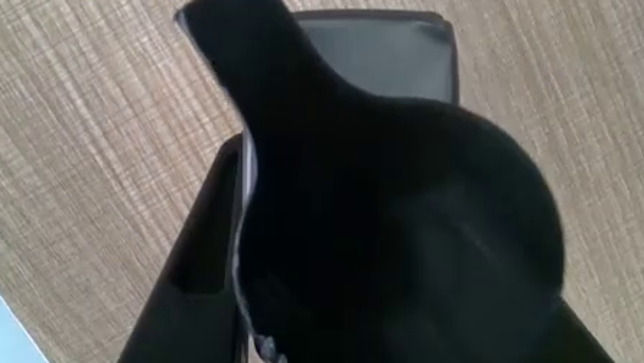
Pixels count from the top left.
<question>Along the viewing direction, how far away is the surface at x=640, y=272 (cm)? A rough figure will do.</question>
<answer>Roughly 20 centimetres.</answer>
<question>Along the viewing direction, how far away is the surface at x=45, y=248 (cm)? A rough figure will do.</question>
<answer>Roughly 17 centimetres.</answer>
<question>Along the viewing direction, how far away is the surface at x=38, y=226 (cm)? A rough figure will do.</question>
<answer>Roughly 17 centimetres.</answer>
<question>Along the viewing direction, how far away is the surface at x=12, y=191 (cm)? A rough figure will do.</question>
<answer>Roughly 16 centimetres.</answer>
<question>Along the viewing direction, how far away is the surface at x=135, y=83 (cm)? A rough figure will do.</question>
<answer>Roughly 16 centimetres.</answer>
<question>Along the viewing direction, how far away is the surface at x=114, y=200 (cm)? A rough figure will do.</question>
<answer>Roughly 17 centimetres.</answer>
